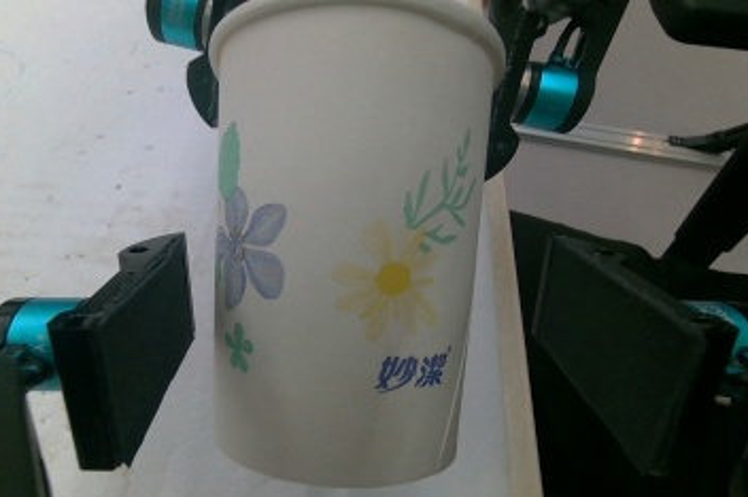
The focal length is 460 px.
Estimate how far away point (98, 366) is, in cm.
7.8
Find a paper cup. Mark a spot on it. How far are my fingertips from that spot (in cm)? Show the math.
Where the fingertips would meet: pixel (362, 284), depth ≈ 11.4 cm
Paper cup: pixel (358, 79), depth ≈ 6.3 cm
Ahead = object depth - fingertip depth = 6.3 - 11.4 = -5.1 cm
Right of the fingertips ≈ -0.5 cm
Down from the fingertips ≈ -3.1 cm
Straight-line distance = √(ahead² + right² + down²) = √((-5.1)² + (-0.5)² + (-3.1)²) = 6.0 cm
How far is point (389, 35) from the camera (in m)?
0.062
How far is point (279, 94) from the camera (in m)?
0.065
